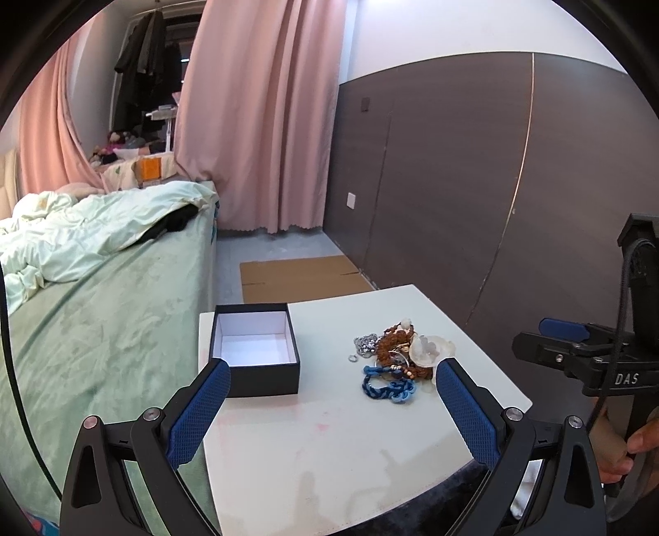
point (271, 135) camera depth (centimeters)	136
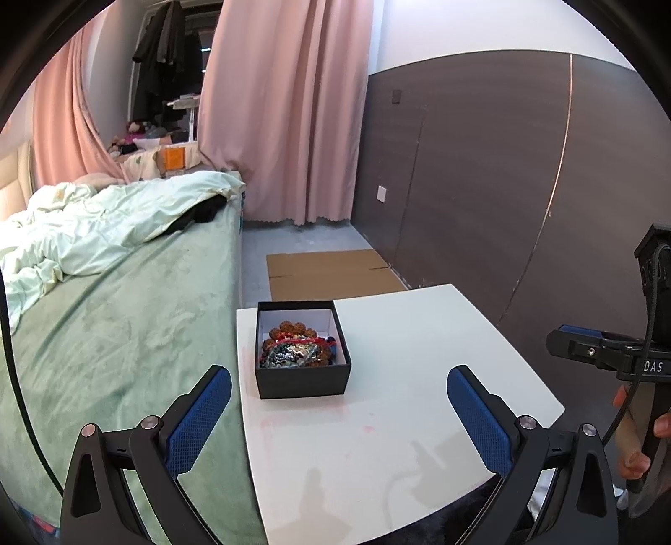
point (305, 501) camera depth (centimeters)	19
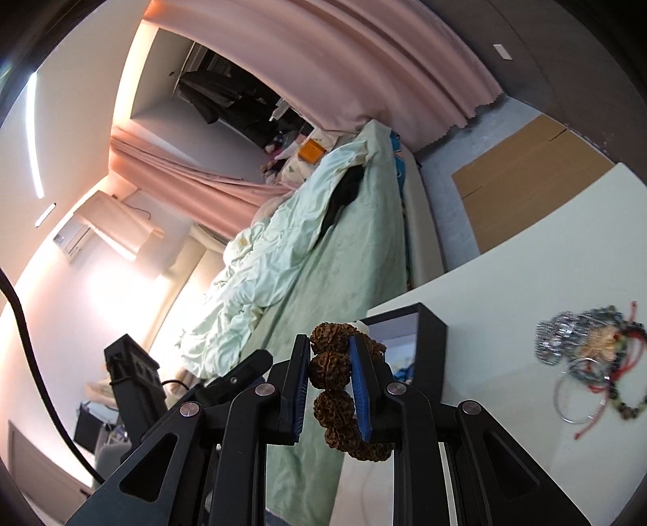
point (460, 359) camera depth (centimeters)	22
